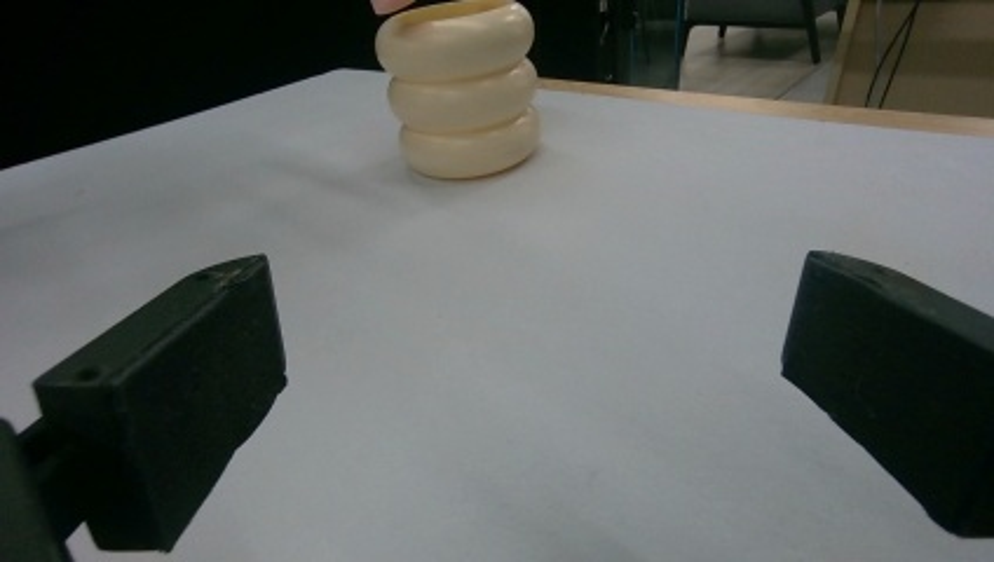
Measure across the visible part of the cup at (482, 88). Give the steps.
True size ≈ 9.7 cm
Edge pixels: (389, 95), (536, 84)
Size in pixels = √((536 - 389)² + (95 - 84)²) = 147 px
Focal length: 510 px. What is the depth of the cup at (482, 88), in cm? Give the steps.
Distance = focal length · true size / size in pixels = 510 · 9.7 / 147 = 33.7 cm
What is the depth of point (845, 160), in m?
0.303
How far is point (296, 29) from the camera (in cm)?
84.7
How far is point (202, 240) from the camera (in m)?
0.320
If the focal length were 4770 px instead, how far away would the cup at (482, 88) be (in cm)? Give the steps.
Distance = focal length · true size / size in pixels = 4770 · 9.7 / 147 = 314.8 cm
